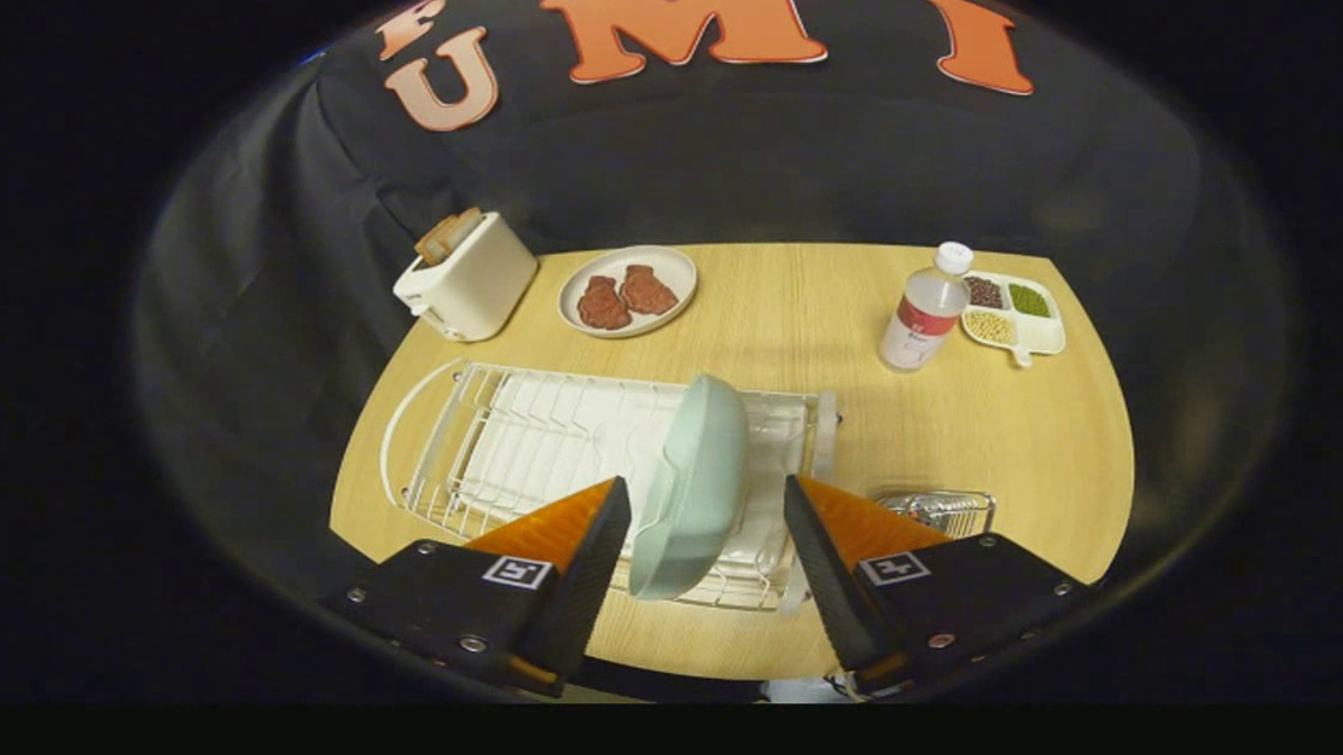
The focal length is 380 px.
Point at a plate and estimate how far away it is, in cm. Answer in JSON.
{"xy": [669, 263], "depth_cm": 51.5}
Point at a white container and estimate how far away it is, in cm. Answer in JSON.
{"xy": [460, 294], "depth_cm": 44.4}
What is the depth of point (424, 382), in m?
0.503
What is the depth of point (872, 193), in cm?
43.3
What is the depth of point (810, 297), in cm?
44.5
